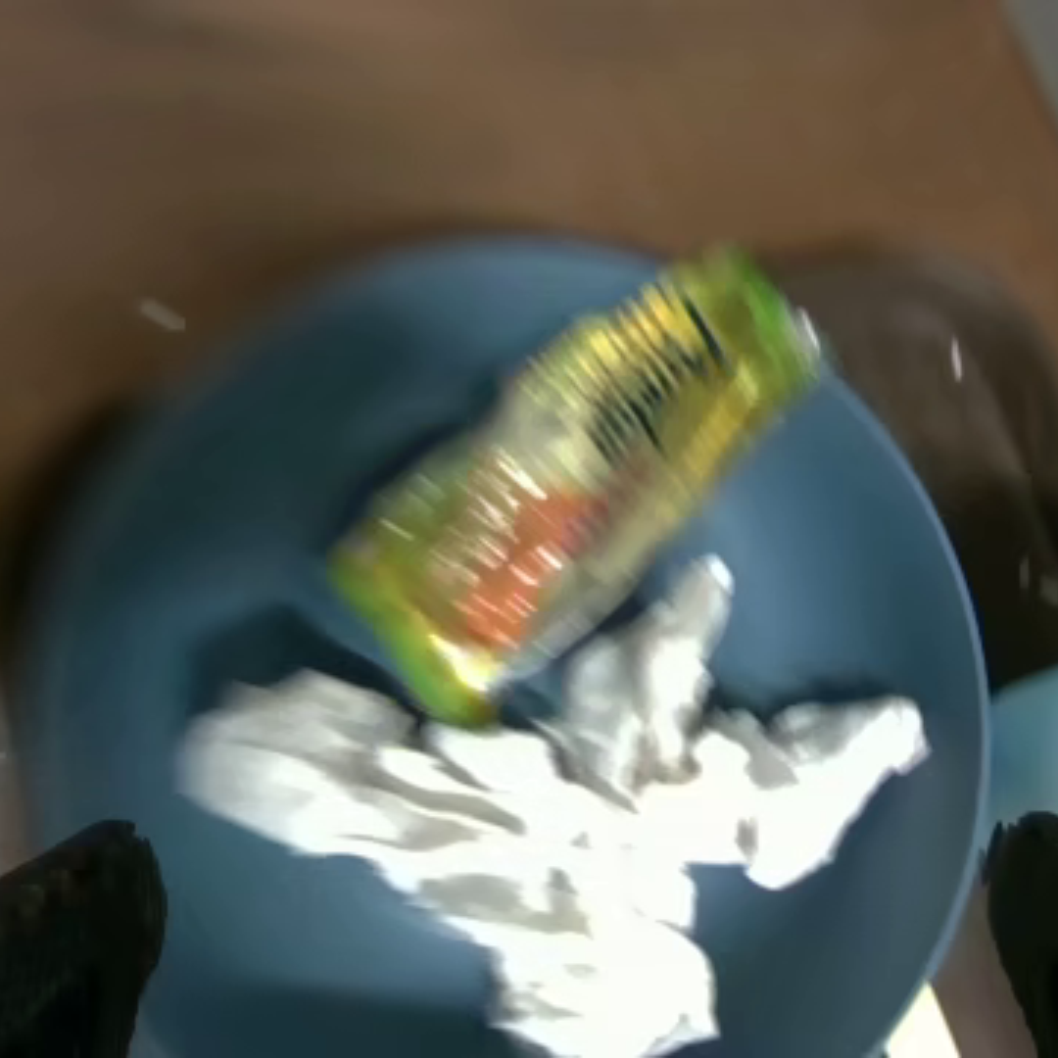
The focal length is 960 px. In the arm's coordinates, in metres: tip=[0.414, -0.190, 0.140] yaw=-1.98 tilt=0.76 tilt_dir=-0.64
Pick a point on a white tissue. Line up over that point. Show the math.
White tissue: at (539, 833)
Spot straight below the gripper: (446, 830)
Gap right in the picture ≈ 0.020 m
Gap up in the picture ≈ 0.000 m
Picture right, in the arm's axes = (cos(yaw), sin(yaw)) = (cos(-1.98), sin(-1.98)) = (-0.398, -0.917)
Picture up, in the arm's axes = (-sin(yaw), cos(yaw)) = (0.917, -0.398)
Move = gap right × picture right + gap up × picture up = 0.020 × (-0.398, -0.917) + 0.000 × (0.917, -0.398) = (-0.008, -0.018) m
New position = tip + move = (0.414, -0.190) + (-0.008, -0.018) = (0.406, -0.208) m
Distance to move = √((-0.008)² + (-0.018)²) = 0.01970 m
Lined up to begin with (within 0.02 m)? 0.01970 < 0.02, so yes
